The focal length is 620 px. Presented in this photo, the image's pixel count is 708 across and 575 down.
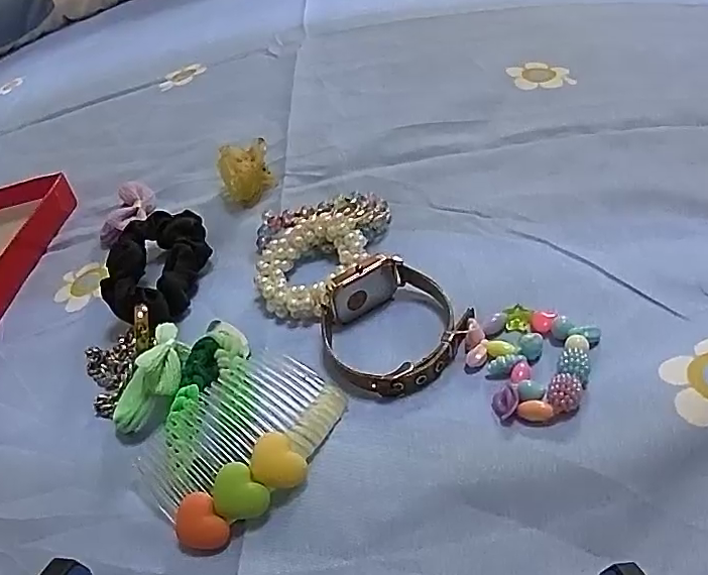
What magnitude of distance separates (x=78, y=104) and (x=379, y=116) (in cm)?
35.6

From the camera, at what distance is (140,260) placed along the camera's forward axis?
31.4 cm

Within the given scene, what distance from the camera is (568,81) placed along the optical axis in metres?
0.42

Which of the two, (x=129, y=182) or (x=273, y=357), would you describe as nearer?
(x=273, y=357)

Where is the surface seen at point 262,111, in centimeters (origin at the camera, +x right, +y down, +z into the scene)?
(-6.9, -13.7, 46.4)

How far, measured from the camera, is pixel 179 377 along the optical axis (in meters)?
0.25

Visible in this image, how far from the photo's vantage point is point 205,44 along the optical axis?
625 millimetres

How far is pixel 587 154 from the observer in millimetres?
344

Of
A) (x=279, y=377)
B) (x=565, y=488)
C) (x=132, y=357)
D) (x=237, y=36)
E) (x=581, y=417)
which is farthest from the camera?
(x=237, y=36)

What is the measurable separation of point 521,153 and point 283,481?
0.24 m

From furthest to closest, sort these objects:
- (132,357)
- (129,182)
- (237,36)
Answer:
1. (237,36)
2. (129,182)
3. (132,357)

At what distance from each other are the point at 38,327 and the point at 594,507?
0.981ft

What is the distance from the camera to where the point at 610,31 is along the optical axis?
48.4 centimetres

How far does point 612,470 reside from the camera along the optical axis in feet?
0.62

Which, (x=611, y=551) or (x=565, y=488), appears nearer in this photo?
(x=611, y=551)

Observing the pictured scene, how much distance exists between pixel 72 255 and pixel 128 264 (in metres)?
0.10

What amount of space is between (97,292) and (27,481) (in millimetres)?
128

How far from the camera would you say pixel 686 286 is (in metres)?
0.25

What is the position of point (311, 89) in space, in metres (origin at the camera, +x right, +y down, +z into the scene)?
(-0.033, -0.157, 0.473)

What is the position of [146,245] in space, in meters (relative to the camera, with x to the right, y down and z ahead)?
(-0.123, -0.028, 0.359)

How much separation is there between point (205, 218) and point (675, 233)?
0.26 metres

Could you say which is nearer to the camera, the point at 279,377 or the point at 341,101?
the point at 279,377

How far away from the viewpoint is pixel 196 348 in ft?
0.85
